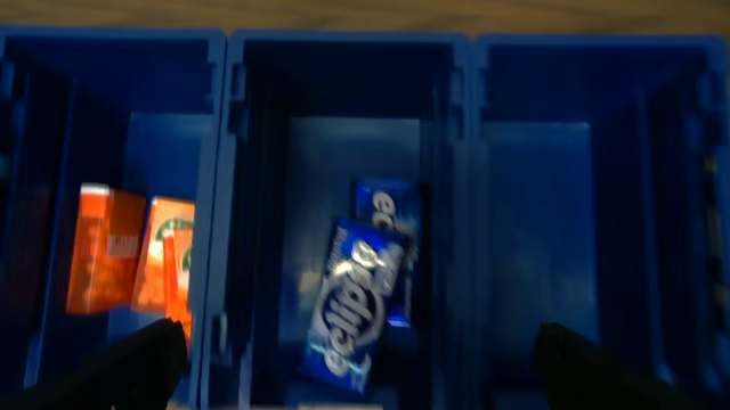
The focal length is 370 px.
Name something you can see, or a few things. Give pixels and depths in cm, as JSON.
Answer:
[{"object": "rigid blue plastic tray", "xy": [222, 171], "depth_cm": 14.5}]

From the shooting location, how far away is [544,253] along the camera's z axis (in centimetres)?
21.8

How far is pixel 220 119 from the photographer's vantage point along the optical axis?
14.9 cm

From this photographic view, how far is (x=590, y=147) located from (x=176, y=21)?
274 millimetres

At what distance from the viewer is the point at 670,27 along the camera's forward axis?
24.0cm

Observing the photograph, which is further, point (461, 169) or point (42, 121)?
point (42, 121)

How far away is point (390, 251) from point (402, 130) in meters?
0.08

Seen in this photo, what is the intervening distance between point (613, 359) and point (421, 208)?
0.431 ft

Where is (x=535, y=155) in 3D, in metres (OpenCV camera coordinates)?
(0.105, -0.032, 0.226)

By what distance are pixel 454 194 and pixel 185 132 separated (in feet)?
0.56

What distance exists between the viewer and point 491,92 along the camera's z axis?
0.626 ft

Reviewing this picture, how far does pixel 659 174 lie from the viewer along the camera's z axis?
0.17 meters

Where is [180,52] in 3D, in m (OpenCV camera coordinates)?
(-0.080, -0.069, 0.163)

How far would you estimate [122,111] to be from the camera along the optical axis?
0.22 m

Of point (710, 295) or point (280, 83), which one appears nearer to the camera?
point (710, 295)

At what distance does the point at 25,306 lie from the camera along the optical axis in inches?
6.36

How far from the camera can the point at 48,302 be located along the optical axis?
17.2 centimetres
